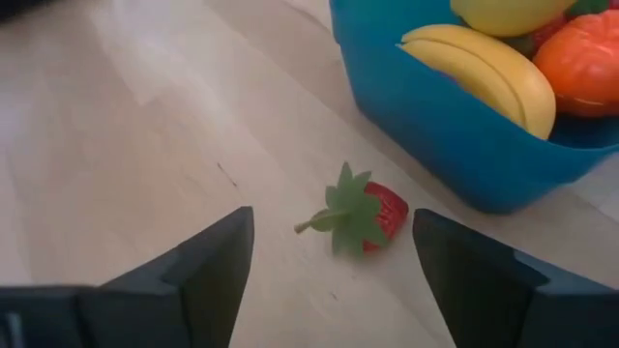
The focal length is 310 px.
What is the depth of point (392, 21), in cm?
18.3
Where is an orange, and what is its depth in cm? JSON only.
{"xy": [579, 63], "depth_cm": 14.4}
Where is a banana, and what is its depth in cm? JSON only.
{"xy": [487, 59], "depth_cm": 14.9}
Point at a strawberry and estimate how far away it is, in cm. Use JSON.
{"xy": [364, 217], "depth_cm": 13.3}
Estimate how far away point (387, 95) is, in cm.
14.9
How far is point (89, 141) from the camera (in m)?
0.215
